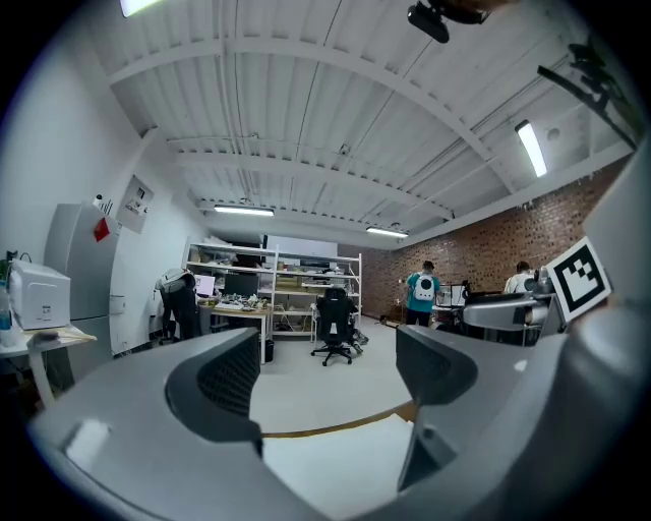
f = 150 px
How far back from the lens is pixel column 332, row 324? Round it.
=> 193 cm.
